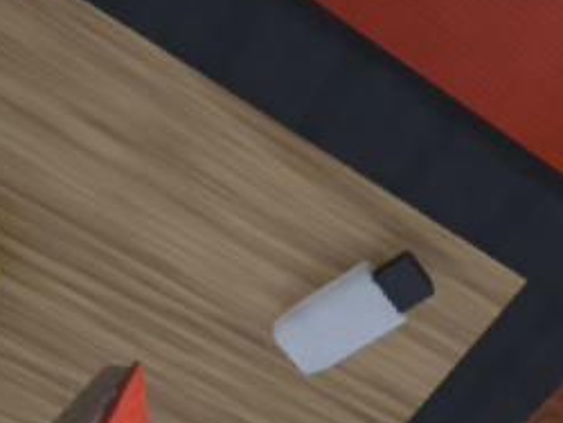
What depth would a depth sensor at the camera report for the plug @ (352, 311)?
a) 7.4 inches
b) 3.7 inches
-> a
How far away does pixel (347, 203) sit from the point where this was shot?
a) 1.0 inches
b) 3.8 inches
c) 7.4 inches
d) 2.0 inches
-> c
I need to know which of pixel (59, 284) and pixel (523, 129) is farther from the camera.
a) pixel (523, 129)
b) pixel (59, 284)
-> a
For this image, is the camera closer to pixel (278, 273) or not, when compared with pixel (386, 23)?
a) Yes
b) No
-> a
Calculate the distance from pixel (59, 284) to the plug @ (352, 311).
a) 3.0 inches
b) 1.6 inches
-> a
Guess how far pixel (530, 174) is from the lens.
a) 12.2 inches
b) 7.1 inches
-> b
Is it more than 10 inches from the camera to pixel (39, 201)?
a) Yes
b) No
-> b
